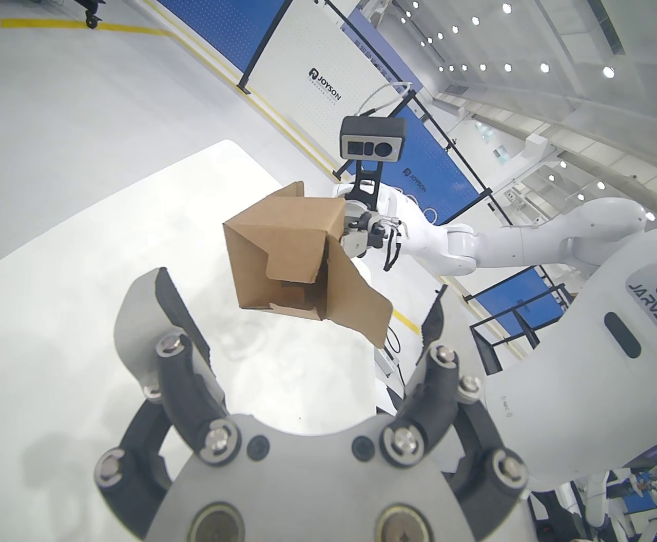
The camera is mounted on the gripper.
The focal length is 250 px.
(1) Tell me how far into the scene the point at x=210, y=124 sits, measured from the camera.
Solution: 6.1 feet
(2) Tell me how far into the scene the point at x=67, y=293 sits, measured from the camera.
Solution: 0.8 feet
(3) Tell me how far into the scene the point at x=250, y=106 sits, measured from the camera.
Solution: 8.4 feet
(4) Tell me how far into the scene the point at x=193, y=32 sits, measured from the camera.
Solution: 8.0 feet
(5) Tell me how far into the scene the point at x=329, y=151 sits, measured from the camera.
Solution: 9.7 feet
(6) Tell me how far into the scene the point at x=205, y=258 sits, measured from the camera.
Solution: 1.3 feet
